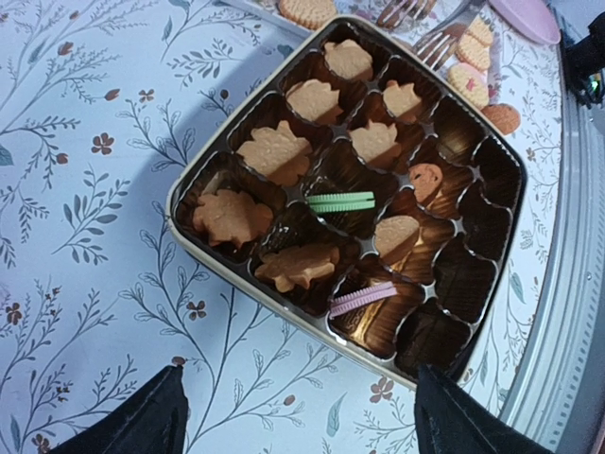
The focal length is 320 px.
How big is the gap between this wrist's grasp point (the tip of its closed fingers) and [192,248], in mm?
72

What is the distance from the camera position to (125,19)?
0.665ft

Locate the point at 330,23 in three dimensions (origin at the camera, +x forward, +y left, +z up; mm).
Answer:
(179, -20, 127)

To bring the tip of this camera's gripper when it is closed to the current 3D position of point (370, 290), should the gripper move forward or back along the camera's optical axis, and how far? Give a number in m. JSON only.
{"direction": "forward", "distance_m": 0.060}

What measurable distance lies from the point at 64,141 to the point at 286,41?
0.184 metres

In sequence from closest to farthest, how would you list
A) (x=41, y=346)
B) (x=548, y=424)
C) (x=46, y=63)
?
(x=41, y=346), (x=46, y=63), (x=548, y=424)

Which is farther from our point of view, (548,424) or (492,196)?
(548,424)

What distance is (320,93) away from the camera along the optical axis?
18.4 cm

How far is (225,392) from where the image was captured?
172 mm

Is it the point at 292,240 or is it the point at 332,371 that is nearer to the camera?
the point at 292,240

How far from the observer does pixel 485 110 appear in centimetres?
25.1

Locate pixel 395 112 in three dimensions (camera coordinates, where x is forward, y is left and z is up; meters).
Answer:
(0.191, -0.061, 0.070)

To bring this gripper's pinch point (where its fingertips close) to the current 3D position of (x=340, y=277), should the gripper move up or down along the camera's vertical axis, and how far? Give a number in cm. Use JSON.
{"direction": "up", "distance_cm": 2.5}

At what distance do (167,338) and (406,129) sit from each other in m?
0.191

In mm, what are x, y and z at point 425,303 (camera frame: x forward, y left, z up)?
(160, -67, -43)

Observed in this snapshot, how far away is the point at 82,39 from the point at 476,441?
12.66 inches

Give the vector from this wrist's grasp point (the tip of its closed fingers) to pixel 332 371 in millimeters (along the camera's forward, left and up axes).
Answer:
(96, -20, -42)

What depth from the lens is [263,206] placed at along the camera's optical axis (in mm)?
179

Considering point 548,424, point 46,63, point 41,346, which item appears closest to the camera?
point 41,346

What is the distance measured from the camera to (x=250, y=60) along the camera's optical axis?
0.221 metres

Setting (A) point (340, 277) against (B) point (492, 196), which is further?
(B) point (492, 196)

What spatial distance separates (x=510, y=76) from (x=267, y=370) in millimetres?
408

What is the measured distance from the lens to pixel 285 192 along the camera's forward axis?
0.150 metres

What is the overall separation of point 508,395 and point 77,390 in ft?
1.103

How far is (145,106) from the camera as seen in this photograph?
19.4cm

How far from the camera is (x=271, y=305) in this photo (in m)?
0.135

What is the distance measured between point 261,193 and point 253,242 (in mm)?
28
